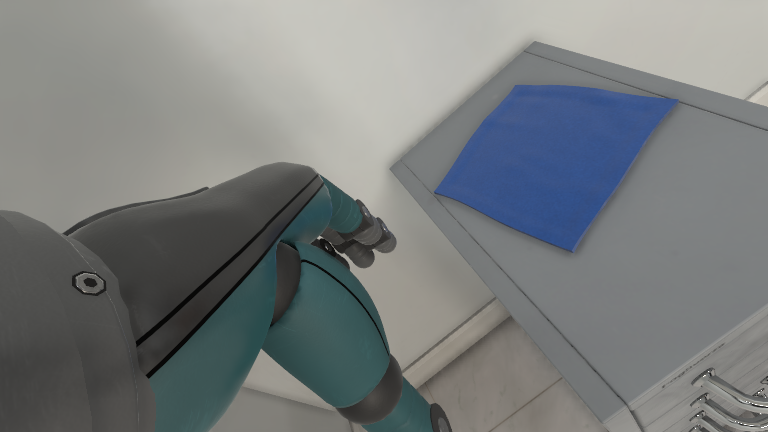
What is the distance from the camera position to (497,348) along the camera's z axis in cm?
93.4

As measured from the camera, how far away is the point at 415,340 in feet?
2.889

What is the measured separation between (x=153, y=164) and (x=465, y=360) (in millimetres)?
847

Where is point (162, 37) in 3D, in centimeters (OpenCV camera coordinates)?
(-22.7, -18.3, 37.2)

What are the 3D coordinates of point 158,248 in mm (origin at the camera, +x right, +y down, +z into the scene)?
(-38, 6, 62)

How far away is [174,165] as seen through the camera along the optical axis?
1.465 feet

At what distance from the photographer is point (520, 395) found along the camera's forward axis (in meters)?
0.848

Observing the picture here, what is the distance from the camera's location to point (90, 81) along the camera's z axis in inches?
14.58

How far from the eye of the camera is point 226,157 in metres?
0.465

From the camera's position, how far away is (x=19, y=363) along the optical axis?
0.035 meters

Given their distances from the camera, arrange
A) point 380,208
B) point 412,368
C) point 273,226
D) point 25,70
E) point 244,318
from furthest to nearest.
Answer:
1. point 412,368
2. point 380,208
3. point 25,70
4. point 273,226
5. point 244,318

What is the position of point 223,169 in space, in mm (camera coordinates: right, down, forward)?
(-209, -60, 472)

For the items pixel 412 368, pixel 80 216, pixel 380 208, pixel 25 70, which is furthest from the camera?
pixel 412 368

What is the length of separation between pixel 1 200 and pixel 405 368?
0.826 m

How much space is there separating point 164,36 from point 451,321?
788 mm

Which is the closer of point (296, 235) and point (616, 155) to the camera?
point (296, 235)

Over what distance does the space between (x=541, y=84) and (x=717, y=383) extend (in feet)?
1.176

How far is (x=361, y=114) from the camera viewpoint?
0.501 meters

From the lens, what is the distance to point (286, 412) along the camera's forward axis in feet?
2.568

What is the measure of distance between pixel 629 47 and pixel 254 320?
30.02 inches

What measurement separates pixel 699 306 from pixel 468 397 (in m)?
0.756

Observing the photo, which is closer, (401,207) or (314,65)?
(314,65)

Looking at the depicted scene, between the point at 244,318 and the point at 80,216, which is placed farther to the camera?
the point at 80,216
